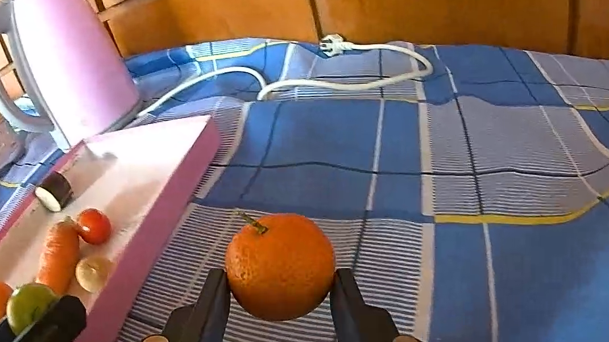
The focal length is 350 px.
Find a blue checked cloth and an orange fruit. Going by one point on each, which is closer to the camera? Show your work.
Blue checked cloth: pixel (543, 212), depth ~ 18.5 cm
Orange fruit: pixel (278, 270), depth ~ 10.6 cm
Compare the depths: 10.6 < 18.5
Closer to the camera: orange fruit
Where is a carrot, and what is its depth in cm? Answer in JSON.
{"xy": [60, 247], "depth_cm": 22.1}
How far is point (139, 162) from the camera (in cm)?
34.2
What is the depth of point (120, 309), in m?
0.185
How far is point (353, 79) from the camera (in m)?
0.369
